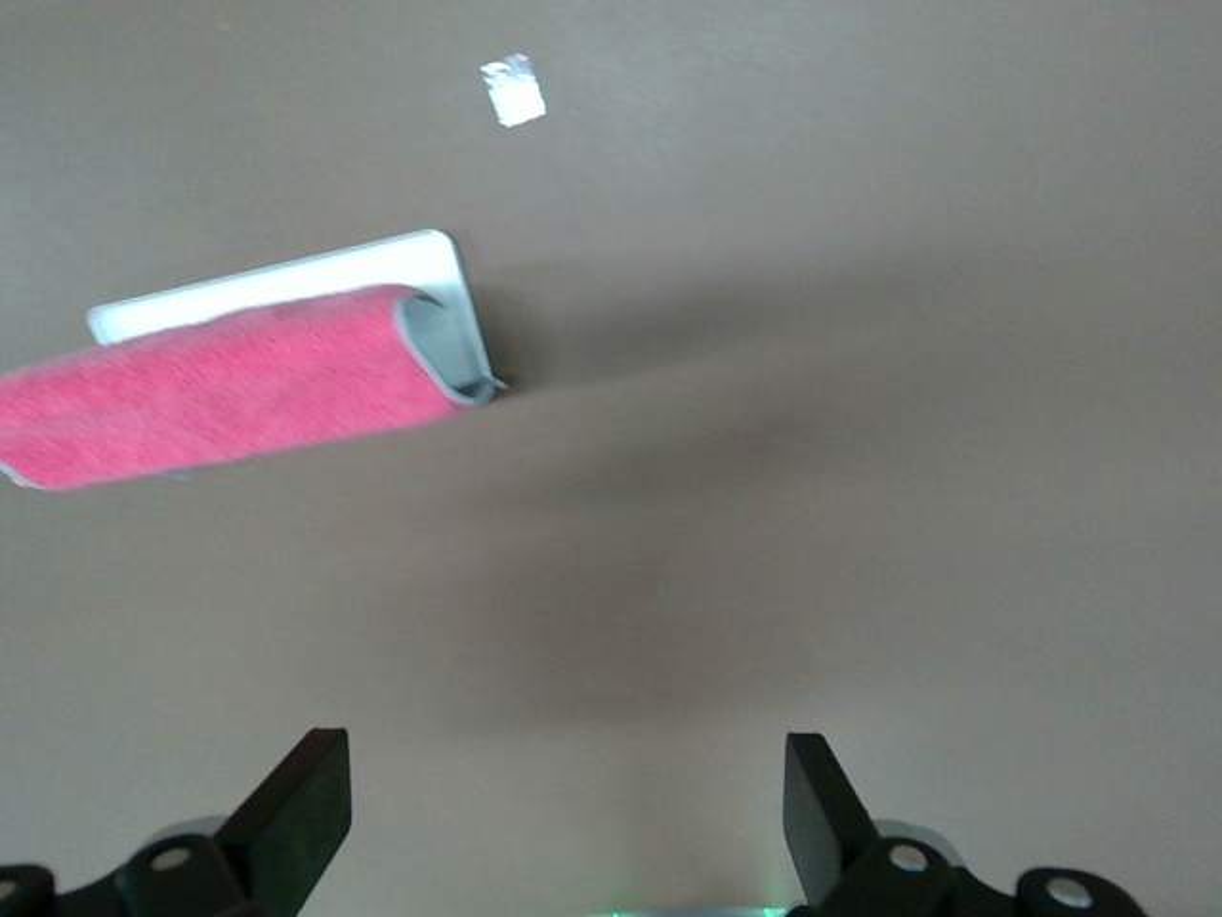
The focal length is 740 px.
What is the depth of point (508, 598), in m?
0.518
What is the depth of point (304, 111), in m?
0.413
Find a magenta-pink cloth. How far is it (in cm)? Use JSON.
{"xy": [210, 383], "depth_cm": 33.4}
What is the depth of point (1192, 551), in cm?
47.0
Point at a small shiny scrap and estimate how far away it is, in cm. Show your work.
Position in the image: (512, 92)
Endpoints: (489, 99), (538, 82)
Apparent size = √((538 - 489)² + (99 - 82)²) = 52 px
Physical size ≈ 2.8 cm
Distance from the camera = focal length × physical size / apparent size = 740 × 2.8 / 52 = 39.8 cm
